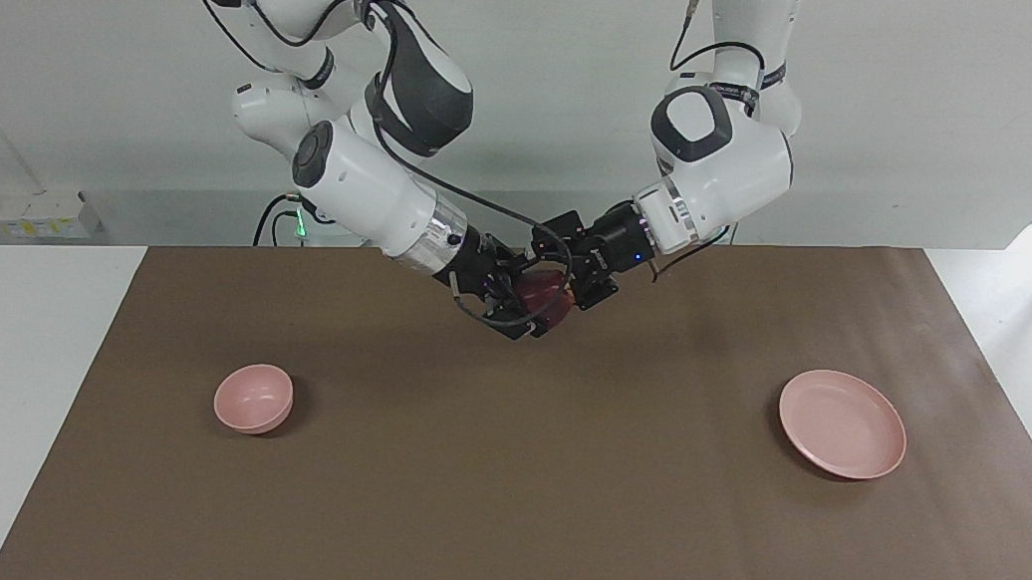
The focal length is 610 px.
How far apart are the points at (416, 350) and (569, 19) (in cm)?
96.6
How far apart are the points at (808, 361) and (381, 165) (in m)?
0.838
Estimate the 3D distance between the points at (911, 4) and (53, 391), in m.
2.030
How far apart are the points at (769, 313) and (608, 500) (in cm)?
49.9
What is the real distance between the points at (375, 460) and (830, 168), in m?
1.684
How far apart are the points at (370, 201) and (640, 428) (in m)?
0.600
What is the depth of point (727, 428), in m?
0.999
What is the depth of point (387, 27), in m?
0.631
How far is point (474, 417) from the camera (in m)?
1.007
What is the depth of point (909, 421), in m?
1.005
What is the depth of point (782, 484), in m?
0.941
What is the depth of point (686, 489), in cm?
94.0
